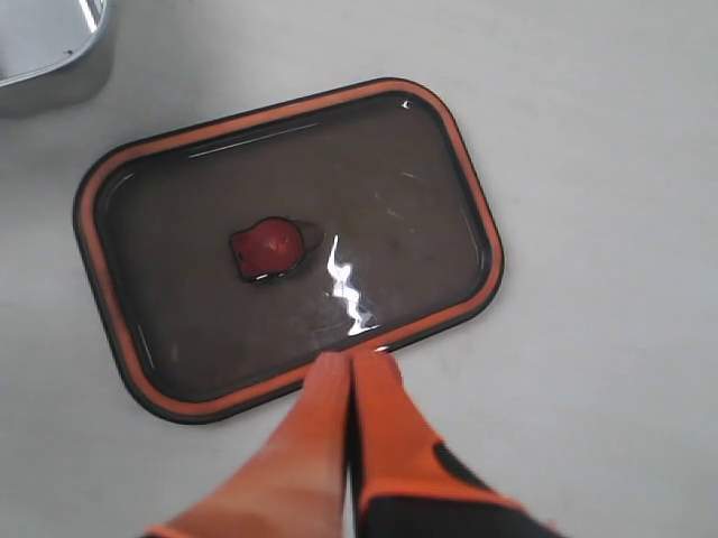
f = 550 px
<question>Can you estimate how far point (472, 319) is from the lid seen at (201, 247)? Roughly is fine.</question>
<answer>I'd say 16 centimeters.</answer>
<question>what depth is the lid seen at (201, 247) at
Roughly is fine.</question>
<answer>Somewhere near 30 centimeters.</answer>
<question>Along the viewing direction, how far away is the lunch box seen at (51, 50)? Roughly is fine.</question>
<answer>The lunch box seen at (51, 50) sits about 30 centimeters away.</answer>
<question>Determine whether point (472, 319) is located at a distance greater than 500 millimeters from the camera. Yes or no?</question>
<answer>No.</answer>
